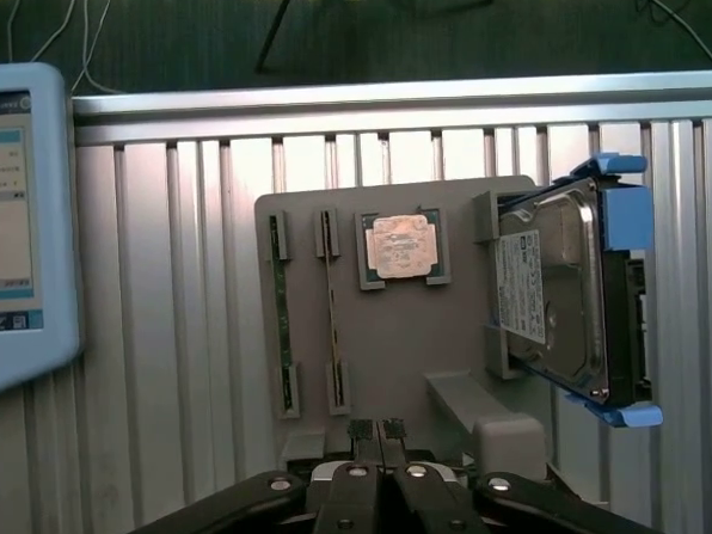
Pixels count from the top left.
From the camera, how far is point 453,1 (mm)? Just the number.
1208

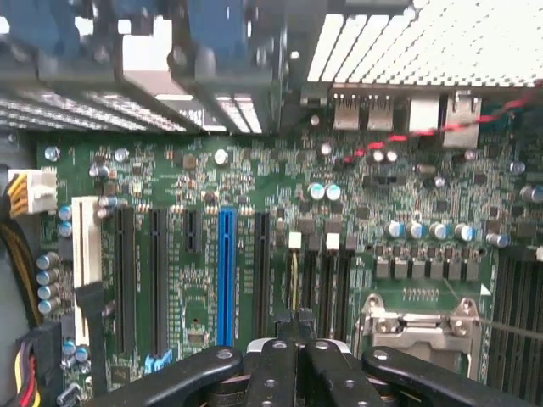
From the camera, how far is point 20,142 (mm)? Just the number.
192

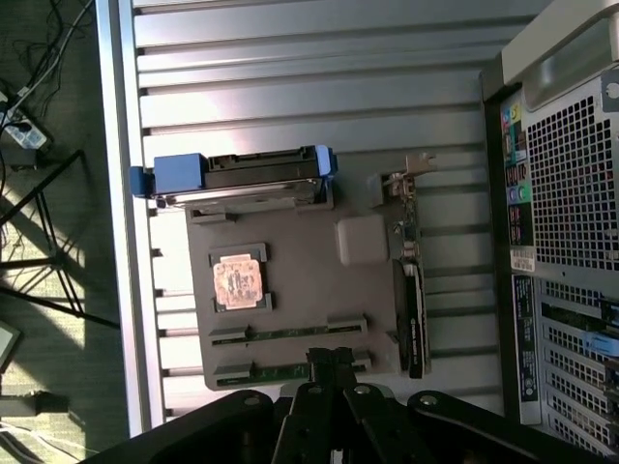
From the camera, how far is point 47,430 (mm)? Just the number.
1252

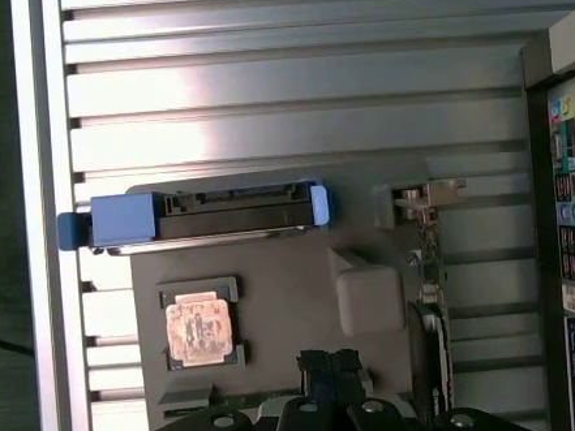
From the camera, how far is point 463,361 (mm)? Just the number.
373

